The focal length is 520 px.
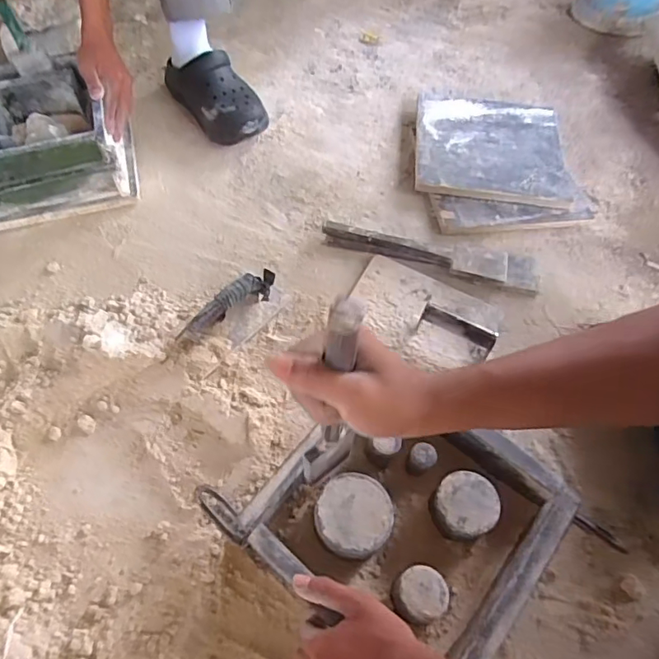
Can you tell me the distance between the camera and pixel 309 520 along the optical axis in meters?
0.541

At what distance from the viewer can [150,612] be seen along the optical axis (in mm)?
542

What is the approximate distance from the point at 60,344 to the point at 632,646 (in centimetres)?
74.3

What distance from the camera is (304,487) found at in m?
0.548

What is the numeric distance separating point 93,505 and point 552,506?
0.501m

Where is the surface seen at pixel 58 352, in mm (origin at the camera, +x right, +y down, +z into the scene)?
(-360, 30, 663)

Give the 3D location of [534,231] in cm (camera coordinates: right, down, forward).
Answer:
(32.3, -15.8, 83.6)

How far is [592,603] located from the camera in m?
0.584

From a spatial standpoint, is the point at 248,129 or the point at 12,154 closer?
the point at 12,154

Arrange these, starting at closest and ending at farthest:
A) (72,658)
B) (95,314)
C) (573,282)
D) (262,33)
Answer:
(72,658), (95,314), (573,282), (262,33)

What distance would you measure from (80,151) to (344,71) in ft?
1.786

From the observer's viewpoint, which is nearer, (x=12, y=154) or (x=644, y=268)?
(x=12, y=154)

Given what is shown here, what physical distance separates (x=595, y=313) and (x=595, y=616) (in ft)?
1.275

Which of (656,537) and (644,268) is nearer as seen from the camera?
(656,537)

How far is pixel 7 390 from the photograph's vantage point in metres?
0.640

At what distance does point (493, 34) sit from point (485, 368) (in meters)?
1.029

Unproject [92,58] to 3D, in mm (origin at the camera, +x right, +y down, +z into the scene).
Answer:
(-340, -388, 700)

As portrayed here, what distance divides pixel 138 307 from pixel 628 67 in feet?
3.495

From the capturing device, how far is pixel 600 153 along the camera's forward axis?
94.8cm

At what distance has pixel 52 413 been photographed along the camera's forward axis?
64.1cm

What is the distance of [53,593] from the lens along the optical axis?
552 mm

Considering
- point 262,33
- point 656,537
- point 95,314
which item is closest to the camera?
point 656,537

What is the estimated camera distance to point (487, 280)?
0.769 meters
